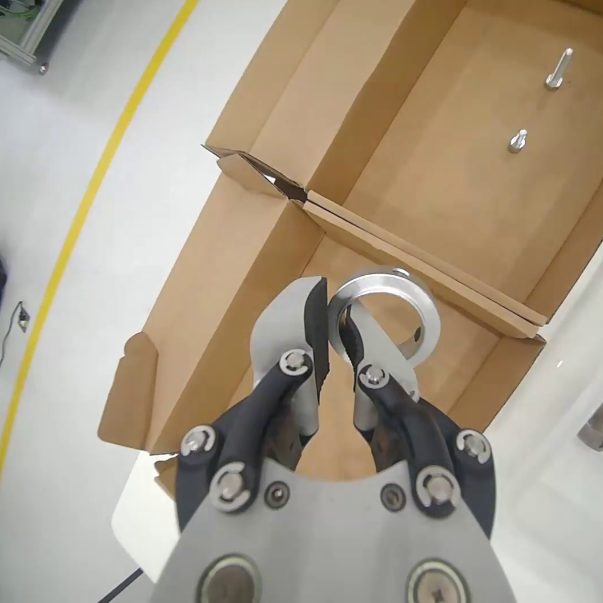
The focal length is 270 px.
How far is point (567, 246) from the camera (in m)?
0.22
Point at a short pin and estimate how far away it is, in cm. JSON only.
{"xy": [515, 141], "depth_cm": 23.8}
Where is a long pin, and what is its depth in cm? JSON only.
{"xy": [557, 69], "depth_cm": 22.1}
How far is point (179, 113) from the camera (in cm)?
123.8
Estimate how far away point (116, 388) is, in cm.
34.5
